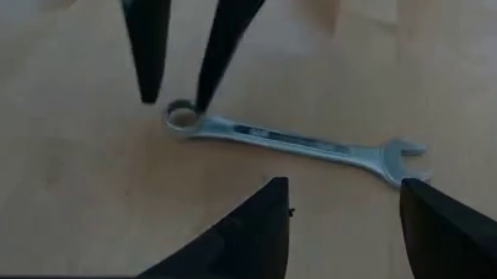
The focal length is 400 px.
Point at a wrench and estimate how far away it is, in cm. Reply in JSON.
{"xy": [380, 159], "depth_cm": 21.3}
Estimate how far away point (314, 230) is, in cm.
18.5
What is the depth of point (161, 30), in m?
0.167
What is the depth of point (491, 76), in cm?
26.6
